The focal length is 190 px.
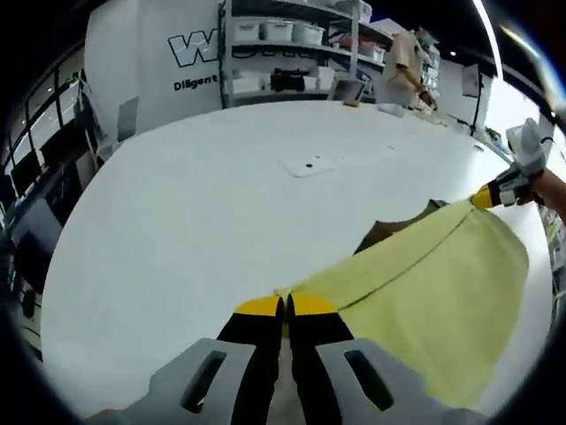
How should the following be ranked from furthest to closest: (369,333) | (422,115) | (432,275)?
(422,115)
(432,275)
(369,333)

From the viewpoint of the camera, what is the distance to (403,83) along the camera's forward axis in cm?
95.8

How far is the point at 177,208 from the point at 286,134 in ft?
0.91

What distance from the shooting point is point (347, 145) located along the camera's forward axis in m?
0.34

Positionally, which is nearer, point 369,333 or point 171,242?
point 369,333

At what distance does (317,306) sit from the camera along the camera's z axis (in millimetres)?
91

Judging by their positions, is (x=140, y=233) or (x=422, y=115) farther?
(x=422, y=115)

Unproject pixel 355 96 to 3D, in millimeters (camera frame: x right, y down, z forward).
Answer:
(700, -1177, 1552)

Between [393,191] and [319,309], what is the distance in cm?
20.5

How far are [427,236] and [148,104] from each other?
2.54 m

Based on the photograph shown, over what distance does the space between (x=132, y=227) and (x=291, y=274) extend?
0.20 meters

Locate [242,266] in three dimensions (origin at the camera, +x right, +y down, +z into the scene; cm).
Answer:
(-3.6, 4.5, 14.6)

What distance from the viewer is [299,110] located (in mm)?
584

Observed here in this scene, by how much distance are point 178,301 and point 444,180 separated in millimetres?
438

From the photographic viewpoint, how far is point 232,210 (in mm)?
198

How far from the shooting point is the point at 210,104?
6.145 ft

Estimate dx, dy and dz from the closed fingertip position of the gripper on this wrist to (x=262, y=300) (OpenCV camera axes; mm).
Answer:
(-12, 0, -25)

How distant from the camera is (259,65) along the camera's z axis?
1820 mm

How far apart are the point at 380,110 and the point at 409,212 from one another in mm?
835

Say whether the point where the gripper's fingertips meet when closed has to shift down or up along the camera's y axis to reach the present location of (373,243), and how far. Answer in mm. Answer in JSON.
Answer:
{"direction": "up", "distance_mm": 21}

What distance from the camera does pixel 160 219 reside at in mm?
186

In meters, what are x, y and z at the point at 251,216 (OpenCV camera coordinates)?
(-0.036, 0.005, 0.190)

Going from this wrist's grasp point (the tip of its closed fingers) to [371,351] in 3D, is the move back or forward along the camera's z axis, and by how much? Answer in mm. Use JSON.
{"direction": "back", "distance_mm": 73}

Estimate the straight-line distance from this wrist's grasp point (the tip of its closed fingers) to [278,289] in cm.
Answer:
0.7

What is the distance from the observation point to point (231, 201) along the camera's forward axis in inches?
8.21

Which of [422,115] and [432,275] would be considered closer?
[432,275]

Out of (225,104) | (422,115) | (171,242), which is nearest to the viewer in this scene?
(171,242)
